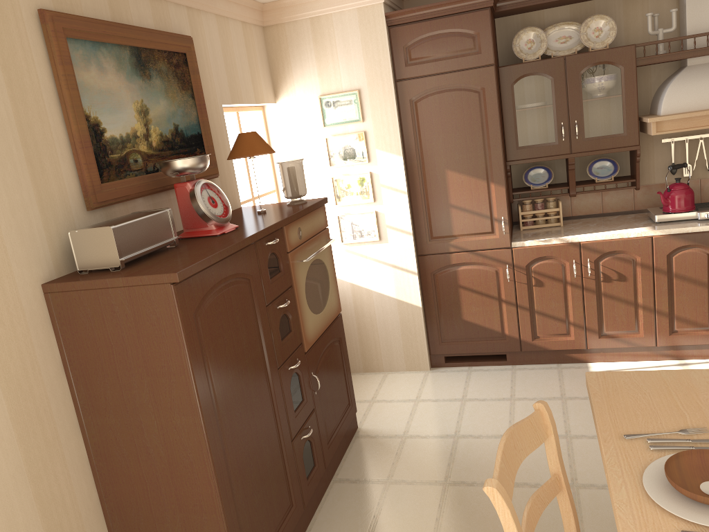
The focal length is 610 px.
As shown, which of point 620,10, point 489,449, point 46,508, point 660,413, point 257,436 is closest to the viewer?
point 660,413

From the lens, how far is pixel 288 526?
251 cm

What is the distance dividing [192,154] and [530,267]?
2.18 m

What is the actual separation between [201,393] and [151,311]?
308 mm

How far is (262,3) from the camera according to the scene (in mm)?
3787

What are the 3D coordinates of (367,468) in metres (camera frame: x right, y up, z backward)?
(0.07, -1.03, -3.12)

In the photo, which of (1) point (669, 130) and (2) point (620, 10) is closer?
(1) point (669, 130)

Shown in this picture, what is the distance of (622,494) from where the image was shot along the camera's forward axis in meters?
1.43

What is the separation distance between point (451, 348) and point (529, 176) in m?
1.28

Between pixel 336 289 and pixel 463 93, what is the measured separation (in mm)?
1444

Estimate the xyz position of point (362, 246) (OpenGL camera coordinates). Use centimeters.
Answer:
(5, 13, -409)

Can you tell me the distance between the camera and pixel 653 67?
155 inches

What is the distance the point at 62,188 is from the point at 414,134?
2286 mm

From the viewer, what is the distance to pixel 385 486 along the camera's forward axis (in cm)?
295

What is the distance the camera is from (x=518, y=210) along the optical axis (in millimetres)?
4219

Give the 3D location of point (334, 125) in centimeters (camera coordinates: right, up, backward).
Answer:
(-13, 90, -392)

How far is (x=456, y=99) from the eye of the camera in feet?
12.2

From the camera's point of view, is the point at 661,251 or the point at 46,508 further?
the point at 661,251

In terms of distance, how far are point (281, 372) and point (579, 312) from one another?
2159 millimetres

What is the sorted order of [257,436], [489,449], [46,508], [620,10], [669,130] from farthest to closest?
[620,10] > [669,130] > [489,449] > [257,436] > [46,508]

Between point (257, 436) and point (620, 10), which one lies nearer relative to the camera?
point (257, 436)

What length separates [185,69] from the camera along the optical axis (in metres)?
2.90

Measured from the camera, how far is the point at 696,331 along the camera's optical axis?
3.72 metres
